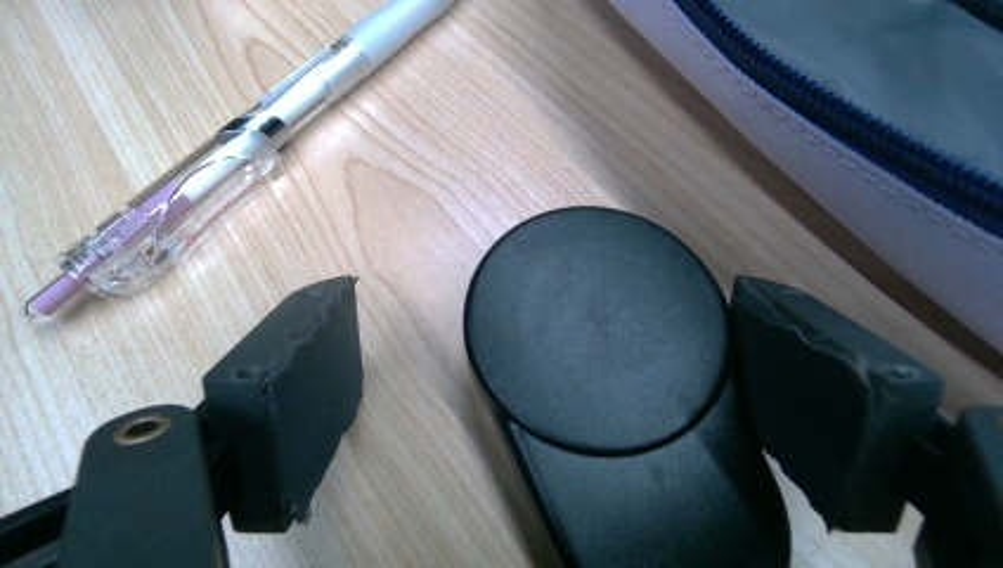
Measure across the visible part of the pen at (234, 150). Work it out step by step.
Actual size ≈ 1.4 cm
Endpoints: (218, 130), (256, 178)
Size in pixels = √((256 - 218)² + (178 - 130)²) = 61 px
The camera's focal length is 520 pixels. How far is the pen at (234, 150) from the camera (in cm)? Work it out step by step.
Depth = focal length · actual size / size in pixels = 520 · 1.4 / 61 = 11.9 cm
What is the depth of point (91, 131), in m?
0.14
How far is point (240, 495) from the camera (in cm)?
6.5
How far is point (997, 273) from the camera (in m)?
0.08
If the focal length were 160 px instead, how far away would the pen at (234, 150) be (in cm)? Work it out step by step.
Depth = focal length · actual size / size in pixels = 160 · 1.4 / 61 = 3.7 cm
